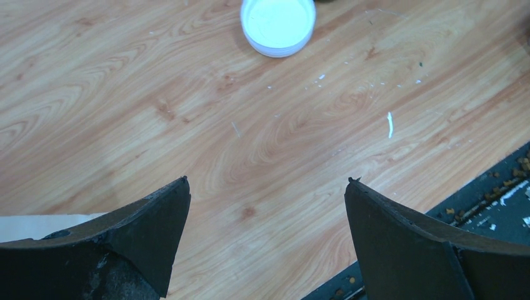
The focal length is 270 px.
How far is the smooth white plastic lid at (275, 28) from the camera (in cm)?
33.5
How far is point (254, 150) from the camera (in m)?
0.340
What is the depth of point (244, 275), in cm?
31.3
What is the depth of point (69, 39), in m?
0.374
